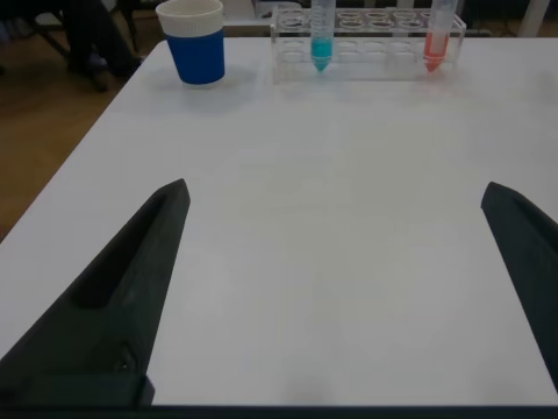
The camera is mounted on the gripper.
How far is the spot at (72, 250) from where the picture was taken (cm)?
30.3
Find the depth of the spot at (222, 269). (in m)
0.282
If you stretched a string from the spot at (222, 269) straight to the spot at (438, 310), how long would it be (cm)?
15.5
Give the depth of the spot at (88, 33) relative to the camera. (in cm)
199.7
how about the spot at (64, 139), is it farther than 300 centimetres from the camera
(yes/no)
no
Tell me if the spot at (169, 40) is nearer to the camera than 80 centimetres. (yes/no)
yes
